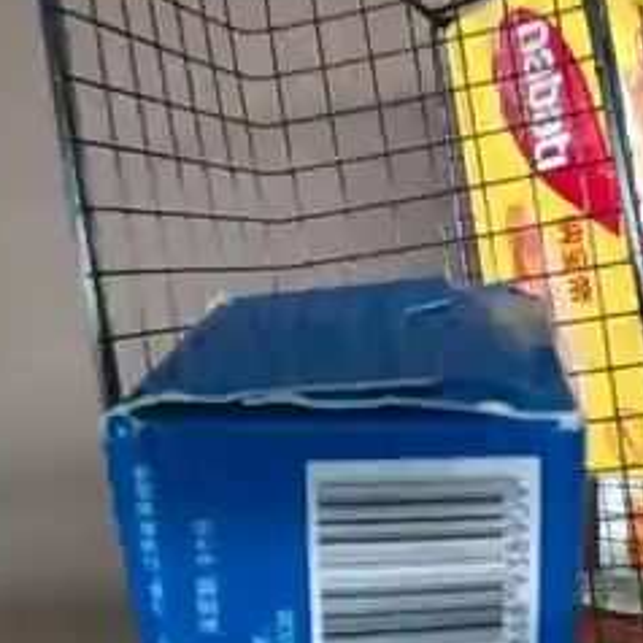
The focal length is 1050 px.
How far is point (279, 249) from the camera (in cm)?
65.8
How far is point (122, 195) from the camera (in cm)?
69.7
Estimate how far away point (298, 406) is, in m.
0.098
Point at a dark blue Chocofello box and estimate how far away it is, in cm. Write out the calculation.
Location: (344, 466)
Edges: (139, 620), (571, 620)
Apparent size = 571 − 139 = 432 px
True size ≈ 4.4 cm
Distance from the camera = focal length × true size ÷ apparent size = 1050 × 4.4 ÷ 432 = 10.7 cm
